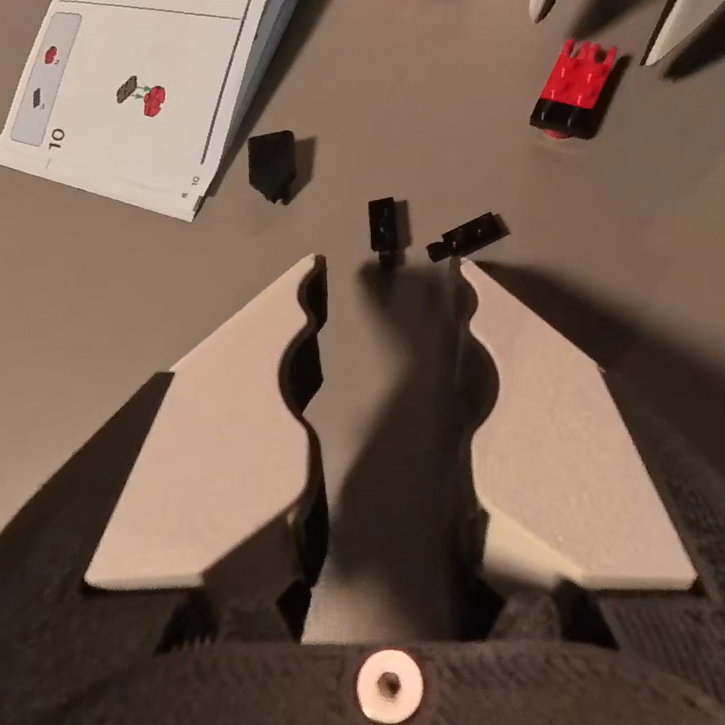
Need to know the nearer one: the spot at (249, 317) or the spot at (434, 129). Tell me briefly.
The spot at (249, 317) is in front.
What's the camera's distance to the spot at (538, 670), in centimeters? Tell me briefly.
Around 5.3 cm.
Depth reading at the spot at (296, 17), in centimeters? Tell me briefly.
It's 19.6 cm away.
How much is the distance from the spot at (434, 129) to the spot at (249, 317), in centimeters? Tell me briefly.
Best guess: 10.0 cm.
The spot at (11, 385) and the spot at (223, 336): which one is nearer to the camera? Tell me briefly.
The closer one is the spot at (223, 336).
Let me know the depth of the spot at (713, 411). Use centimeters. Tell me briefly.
Approximately 12.8 cm.
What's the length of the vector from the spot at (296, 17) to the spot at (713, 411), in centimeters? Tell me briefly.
Around 19.3 cm, point to point.
